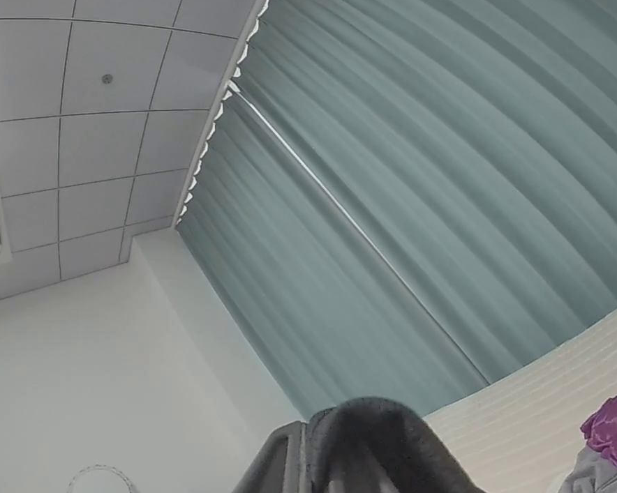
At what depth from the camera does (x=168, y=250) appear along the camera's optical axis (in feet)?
10.973

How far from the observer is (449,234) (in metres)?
1.740

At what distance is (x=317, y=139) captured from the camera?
6.974ft

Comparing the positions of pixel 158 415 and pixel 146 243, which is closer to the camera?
pixel 158 415

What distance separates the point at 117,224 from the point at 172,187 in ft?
1.921

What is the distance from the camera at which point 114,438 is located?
239.6 centimetres

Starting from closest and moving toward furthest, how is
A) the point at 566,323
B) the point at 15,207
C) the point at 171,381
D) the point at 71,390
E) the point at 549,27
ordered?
the point at 549,27
the point at 566,323
the point at 15,207
the point at 71,390
the point at 171,381

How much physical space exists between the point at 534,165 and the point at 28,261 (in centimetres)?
349.5

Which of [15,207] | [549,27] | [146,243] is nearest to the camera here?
[549,27]

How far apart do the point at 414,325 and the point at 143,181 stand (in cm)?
231.6

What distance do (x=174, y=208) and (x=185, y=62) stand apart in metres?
1.516

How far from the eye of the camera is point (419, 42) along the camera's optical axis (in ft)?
5.146

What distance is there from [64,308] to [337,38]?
3067 millimetres

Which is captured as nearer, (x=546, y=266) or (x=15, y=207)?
(x=546, y=266)

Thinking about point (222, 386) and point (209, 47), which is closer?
point (209, 47)

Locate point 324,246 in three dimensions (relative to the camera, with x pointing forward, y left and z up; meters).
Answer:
(2.295, -0.105, -0.001)

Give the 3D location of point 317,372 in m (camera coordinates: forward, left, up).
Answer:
(2.659, -0.073, -0.956)

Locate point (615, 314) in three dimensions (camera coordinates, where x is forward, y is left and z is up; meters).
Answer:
(1.008, -1.061, -0.235)

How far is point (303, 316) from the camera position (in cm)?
259.5

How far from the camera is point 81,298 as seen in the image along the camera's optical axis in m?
2.974

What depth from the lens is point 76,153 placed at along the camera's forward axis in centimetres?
211.7

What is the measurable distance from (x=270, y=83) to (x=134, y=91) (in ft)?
2.922

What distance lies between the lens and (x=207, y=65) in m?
2.291
